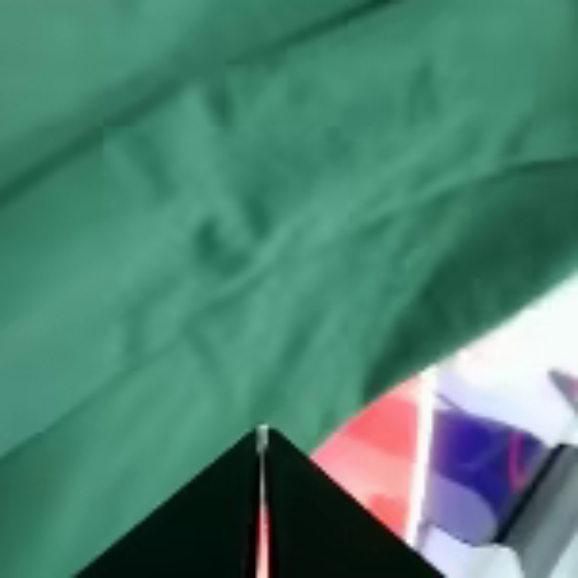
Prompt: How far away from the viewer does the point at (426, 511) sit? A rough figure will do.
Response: 15 in

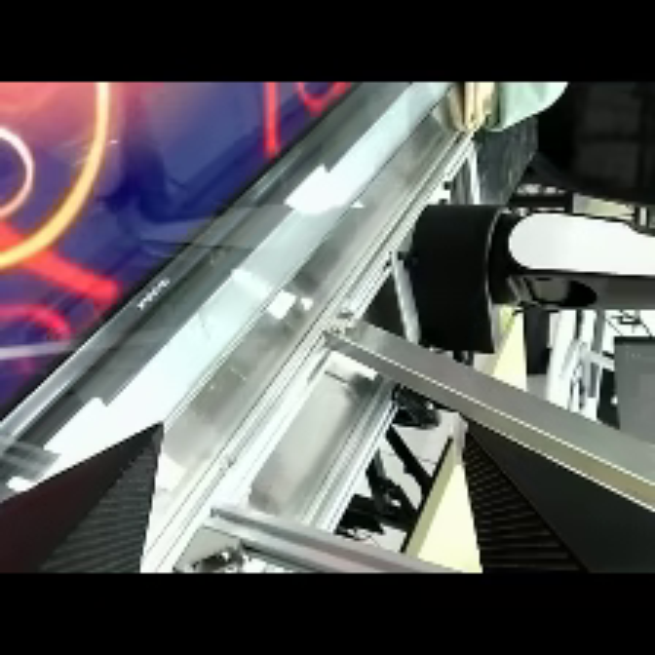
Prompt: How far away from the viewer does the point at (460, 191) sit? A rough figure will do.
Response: 30 in

